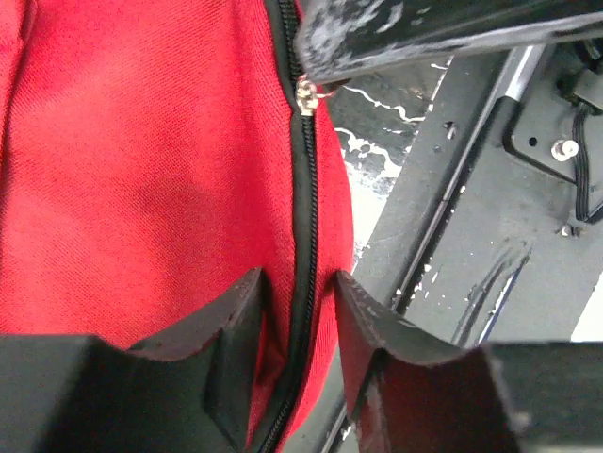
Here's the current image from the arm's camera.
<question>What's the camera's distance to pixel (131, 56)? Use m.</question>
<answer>0.16 m.</answer>
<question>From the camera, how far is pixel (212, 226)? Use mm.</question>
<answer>182 mm.</answer>
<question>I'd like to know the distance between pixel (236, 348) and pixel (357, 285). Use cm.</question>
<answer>5 cm.</answer>
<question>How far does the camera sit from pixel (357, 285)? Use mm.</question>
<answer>122 mm.</answer>
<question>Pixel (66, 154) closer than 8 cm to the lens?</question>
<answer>No.</answer>
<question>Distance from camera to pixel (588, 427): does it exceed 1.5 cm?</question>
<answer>Yes.</answer>
